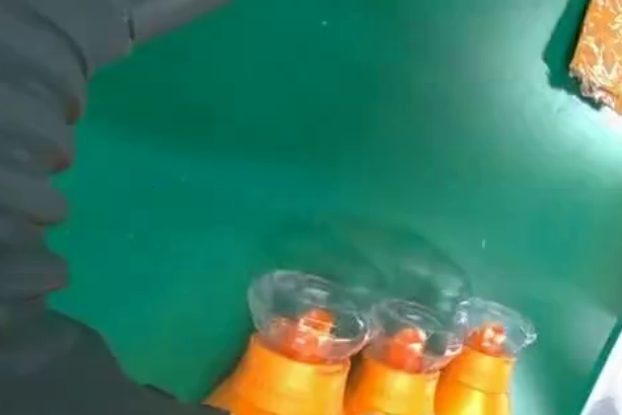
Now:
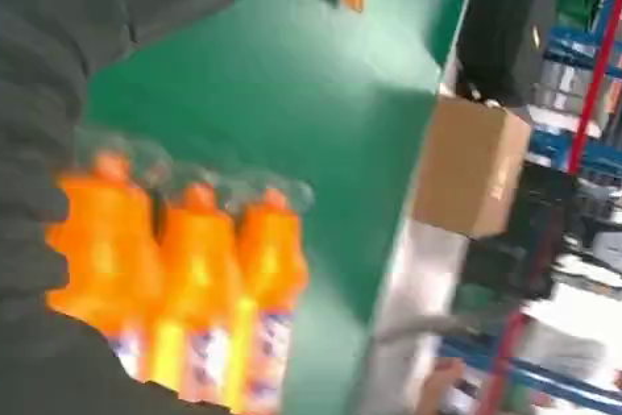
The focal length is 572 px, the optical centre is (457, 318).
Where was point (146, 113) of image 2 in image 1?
[368, 246]
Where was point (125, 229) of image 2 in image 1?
[313, 408]
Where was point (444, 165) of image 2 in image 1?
out of view
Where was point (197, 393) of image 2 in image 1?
out of view
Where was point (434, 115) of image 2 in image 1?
out of view
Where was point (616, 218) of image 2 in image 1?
out of view
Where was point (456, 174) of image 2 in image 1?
out of view
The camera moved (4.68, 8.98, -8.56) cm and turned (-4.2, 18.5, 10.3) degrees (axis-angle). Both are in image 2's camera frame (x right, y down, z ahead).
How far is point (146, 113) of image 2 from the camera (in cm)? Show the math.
In image 1: (368, 246)
Lens distortion: small
With the camera's turn undone = (368, 246) rotated by (4.2, -18.5, -10.3) degrees = (142, 229)
Parallax in y = 229 − 113 = 116 px
Pixels from centre = 229 − 318 = -89 px
Depth = (focal length × move down − pixels from centre × move ahead) / parallax = (572 × 8.98 − (-89) × (-8.56)) / 116 = (5136.56 − 761.84) / 116 = 4374.72 / 116 = 37.7 cm
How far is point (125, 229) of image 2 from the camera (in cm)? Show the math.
In image 1: (313, 408)
Lens distortion: small
With the camera's turn undone = (313, 408) rotated by (4.2, -18.5, -10.3) degrees = (113, 421)
Parallax in y = 421 − 229 = 192 px
Pixels from centre = 421 − 318 = 103 px
Depth = (focal length × move down − pixels from centre × move ahead) / parallax = (572 × 8.98 − 103 × (-8.56)) / 192 = (5136.56 − (-881.68)) / 192 = 6018.24 / 192 = 31.3 cm
